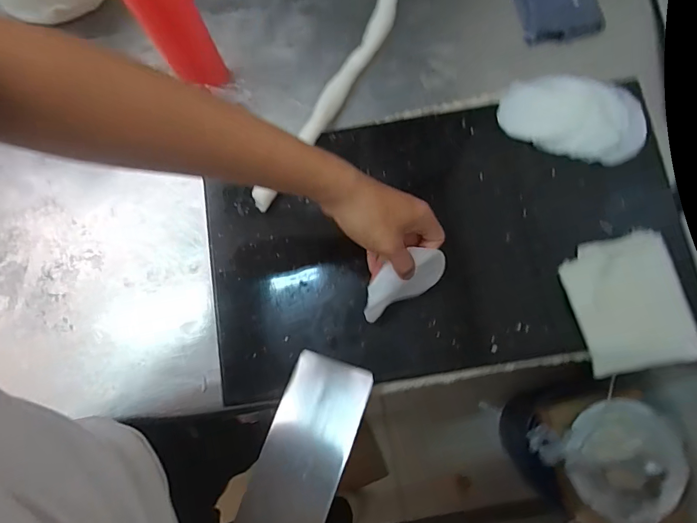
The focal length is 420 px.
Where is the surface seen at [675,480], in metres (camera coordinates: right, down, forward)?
(0.671, 0.449, 0.859)

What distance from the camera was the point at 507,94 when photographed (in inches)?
21.19

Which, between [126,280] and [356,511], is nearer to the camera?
[126,280]

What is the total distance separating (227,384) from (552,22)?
635mm

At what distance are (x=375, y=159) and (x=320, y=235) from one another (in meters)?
0.12

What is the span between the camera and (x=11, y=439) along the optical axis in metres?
0.28

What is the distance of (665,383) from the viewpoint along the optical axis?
96.4cm

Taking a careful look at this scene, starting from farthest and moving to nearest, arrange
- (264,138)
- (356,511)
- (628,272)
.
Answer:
1. (356,511)
2. (628,272)
3. (264,138)

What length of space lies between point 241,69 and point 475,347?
0.47m

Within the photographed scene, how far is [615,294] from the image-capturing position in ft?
1.50

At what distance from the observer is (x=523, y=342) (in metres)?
0.47

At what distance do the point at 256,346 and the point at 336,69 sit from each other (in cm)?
37.9

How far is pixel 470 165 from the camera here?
1.685 feet

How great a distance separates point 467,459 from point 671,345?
3.101 feet

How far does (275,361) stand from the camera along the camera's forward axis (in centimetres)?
47.8

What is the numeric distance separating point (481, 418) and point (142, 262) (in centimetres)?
113.7

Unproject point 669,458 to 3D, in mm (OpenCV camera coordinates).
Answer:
(655, 402, 852)

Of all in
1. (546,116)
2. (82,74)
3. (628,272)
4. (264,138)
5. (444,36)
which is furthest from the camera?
(444,36)

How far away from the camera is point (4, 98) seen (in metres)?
0.22

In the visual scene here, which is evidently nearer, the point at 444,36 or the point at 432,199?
the point at 432,199

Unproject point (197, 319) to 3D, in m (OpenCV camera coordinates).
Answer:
(-0.188, 0.072, 0.519)

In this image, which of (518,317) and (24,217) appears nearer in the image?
(518,317)

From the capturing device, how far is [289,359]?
18.82 inches
